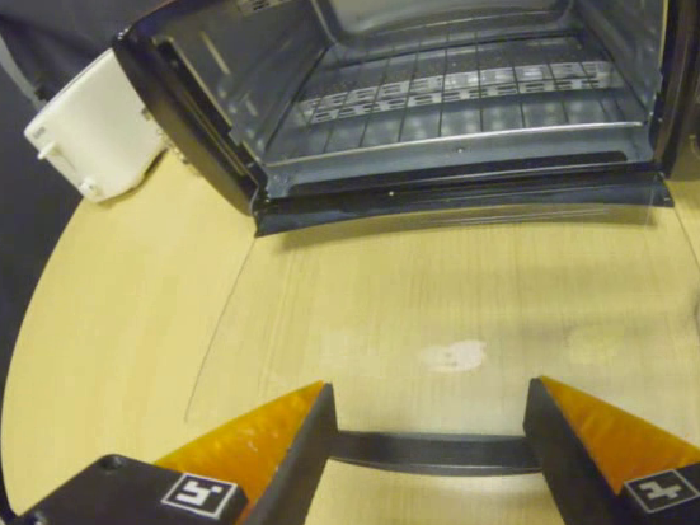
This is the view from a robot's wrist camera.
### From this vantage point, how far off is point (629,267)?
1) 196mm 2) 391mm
1

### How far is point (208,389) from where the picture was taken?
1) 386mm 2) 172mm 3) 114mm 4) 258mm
4

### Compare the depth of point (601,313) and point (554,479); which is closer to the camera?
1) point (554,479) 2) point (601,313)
1

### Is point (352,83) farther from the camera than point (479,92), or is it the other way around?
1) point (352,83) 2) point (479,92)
1

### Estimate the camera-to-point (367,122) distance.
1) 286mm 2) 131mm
1

